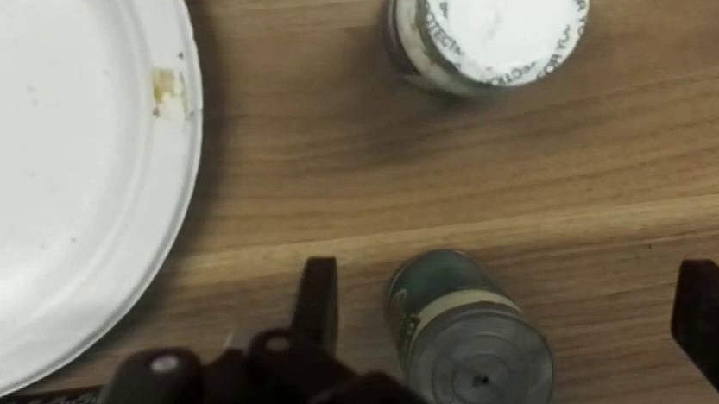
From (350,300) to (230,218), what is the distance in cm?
5.5

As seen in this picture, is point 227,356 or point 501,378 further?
point 501,378

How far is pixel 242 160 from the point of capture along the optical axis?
23.3 centimetres

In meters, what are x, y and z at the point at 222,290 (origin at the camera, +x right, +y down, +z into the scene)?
(-0.052, 0.033, 0.242)

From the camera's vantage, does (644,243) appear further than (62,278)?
Yes

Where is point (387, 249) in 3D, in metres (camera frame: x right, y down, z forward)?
(0.011, 0.018, 0.243)

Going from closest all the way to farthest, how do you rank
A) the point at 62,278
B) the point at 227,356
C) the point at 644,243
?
the point at 227,356, the point at 62,278, the point at 644,243

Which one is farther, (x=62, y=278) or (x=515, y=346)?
(x=62, y=278)

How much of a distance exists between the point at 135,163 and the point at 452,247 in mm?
119

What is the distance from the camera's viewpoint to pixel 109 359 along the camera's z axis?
0.802 ft

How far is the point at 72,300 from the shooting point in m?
0.224

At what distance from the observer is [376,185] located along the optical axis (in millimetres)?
238

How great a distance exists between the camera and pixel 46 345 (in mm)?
223

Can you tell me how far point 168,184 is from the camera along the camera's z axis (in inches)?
8.44

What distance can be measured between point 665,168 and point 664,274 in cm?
4.4

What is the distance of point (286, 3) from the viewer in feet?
0.733

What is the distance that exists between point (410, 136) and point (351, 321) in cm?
7.5

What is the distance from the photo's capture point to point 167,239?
219 mm

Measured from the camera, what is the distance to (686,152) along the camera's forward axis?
24.3cm

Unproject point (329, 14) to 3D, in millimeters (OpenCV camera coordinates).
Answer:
(-11, -67, 225)

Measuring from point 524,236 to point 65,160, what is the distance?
0.171m

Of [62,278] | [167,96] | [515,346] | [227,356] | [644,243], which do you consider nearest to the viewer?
[227,356]
